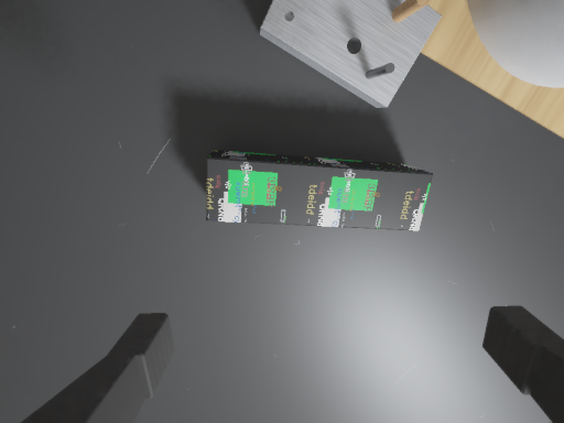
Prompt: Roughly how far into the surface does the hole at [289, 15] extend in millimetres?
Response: 3 millimetres

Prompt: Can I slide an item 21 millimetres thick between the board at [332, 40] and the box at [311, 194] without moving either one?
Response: yes

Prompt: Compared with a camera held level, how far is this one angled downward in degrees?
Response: 70°

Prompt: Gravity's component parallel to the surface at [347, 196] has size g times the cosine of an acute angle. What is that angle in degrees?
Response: 90°

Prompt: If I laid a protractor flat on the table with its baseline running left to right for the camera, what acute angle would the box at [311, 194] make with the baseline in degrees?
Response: 5°

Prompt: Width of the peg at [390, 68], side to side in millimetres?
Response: 4 millimetres

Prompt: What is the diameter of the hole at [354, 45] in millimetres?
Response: 7 millimetres

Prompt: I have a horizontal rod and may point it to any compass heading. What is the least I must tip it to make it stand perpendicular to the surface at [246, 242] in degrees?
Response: 90°

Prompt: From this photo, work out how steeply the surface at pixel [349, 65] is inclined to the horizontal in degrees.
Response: 0°

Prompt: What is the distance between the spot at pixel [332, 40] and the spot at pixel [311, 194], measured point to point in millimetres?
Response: 76 millimetres

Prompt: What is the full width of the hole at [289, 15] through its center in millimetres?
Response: 4 millimetres

